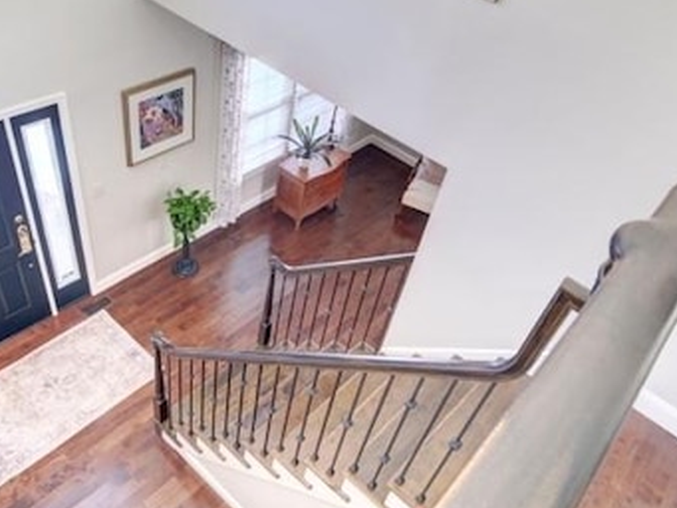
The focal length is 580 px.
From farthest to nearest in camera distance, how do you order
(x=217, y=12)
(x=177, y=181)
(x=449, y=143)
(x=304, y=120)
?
(x=304, y=120)
(x=177, y=181)
(x=217, y=12)
(x=449, y=143)

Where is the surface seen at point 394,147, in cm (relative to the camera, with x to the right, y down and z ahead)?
(67, -133, 735)

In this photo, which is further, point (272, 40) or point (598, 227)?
point (272, 40)

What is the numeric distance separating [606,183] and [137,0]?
3.30m

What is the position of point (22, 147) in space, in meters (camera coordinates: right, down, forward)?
(-2.19, -0.74, 3.89)

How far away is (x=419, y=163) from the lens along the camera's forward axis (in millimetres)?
6588

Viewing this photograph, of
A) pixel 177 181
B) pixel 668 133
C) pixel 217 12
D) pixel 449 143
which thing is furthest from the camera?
pixel 177 181

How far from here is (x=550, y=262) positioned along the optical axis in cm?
273

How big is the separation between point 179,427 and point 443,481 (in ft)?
6.96

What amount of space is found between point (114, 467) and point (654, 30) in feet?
12.7

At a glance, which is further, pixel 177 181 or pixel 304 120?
pixel 304 120

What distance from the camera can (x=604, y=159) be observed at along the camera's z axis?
2397mm

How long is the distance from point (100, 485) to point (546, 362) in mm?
3939

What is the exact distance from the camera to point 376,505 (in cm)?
241

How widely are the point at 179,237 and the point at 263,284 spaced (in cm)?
91

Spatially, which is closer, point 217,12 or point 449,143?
point 449,143

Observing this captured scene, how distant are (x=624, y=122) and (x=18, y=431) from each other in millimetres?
4139

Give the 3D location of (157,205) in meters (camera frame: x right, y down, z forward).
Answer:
(-1.65, -0.44, 5.17)

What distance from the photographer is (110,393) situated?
4.30m

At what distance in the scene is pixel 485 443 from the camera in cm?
50

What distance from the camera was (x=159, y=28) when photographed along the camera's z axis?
427cm

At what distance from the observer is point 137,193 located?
4923 millimetres

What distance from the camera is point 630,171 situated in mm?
2356
